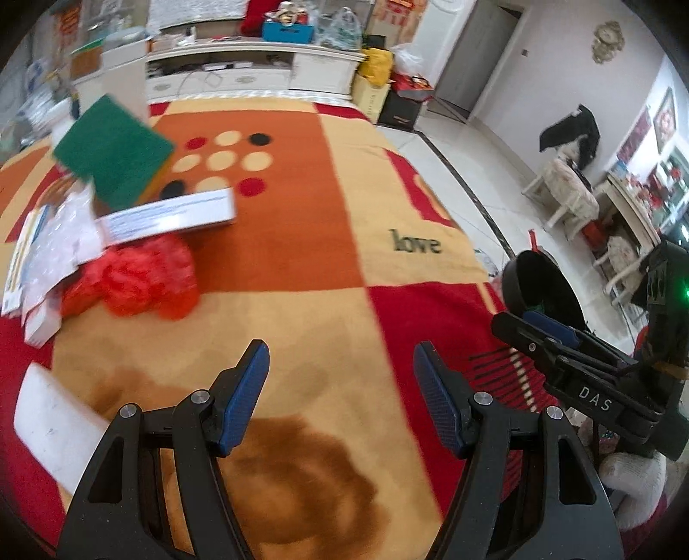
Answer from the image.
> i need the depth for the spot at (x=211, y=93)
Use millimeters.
It's 1158 millimeters away.
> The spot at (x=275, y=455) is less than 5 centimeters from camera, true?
nope
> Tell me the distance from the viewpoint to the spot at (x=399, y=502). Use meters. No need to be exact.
Around 0.12 meters.
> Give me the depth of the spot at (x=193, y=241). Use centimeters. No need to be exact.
I'd say 18 centimeters.
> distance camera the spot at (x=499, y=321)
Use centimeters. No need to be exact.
The camera is 16 centimeters from the spot at (x=499, y=321).
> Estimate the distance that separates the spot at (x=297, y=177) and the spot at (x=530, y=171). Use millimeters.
The distance is about 2852 millimeters.
